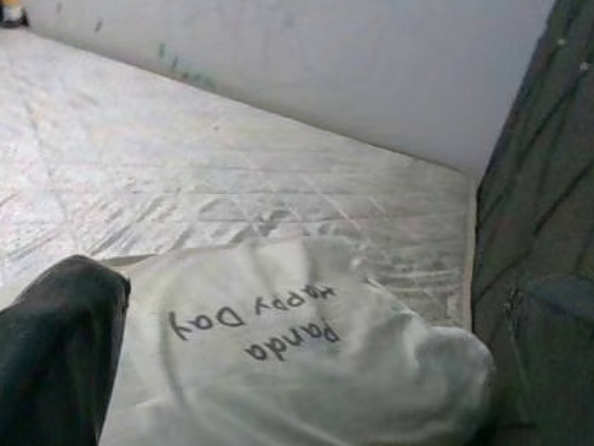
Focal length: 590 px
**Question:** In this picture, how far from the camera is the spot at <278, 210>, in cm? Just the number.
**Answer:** 100.7

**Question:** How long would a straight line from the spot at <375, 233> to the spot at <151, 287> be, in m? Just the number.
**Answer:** 0.593

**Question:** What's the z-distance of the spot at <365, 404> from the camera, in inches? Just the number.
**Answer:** 17.7

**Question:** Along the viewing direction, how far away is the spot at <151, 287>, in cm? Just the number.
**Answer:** 47.5

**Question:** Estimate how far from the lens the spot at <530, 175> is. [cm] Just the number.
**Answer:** 79.2

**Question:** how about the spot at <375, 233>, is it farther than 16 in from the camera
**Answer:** Yes.

